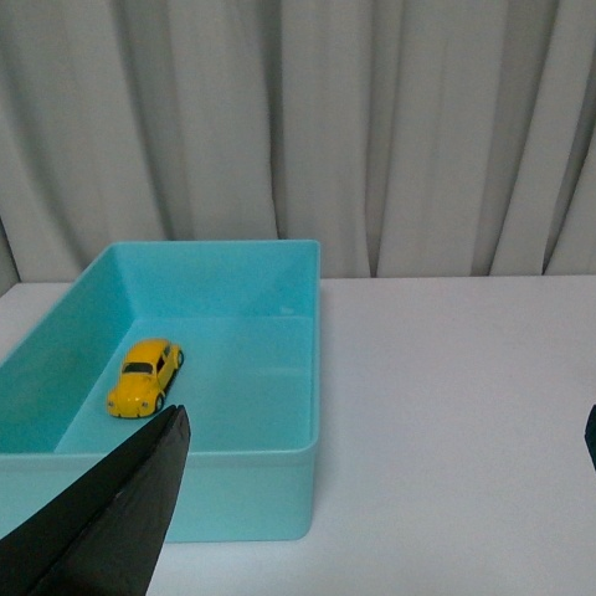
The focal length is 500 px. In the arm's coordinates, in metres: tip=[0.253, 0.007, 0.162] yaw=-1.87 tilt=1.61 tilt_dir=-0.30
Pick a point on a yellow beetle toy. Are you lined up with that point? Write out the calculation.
Yellow beetle toy: at (144, 376)
Spot straight below the gripper: below the image
Error right in the image: about -0.174 m
Error up in the image: about 0.284 m
Image right, in the arm's axes = (cos(yaw), sin(yaw)) = (cos(-1.87), sin(-1.87)) = (-0.295, -0.956)
Image up, in the arm's axes = (-sin(yaw), cos(yaw)) = (0.956, -0.295)
Move = error right * image right + error up * image up = -0.174 * (-0.295, -0.956) + 0.284 * (0.956, -0.295) = (0.323, 0.083) m
Target = tip + move = (0.253, 0.007) + (0.323, 0.083) = (0.576, 0.090) m
Length of the move = sqrt(0.323^2 + 0.083^2) = 0.333 m
Lined up (within 0.02 m)? 0.333 >= 0.02, so no
